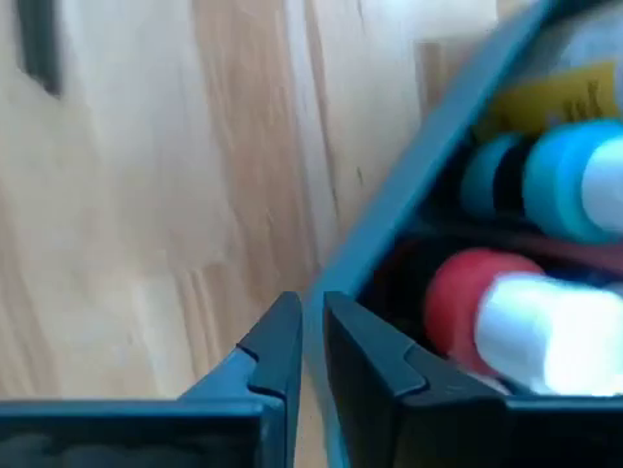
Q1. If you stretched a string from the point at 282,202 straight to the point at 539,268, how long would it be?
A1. 9.5 cm

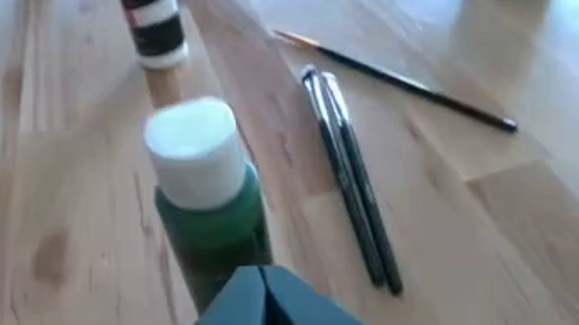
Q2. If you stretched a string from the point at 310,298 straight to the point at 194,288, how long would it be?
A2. 11.4 cm

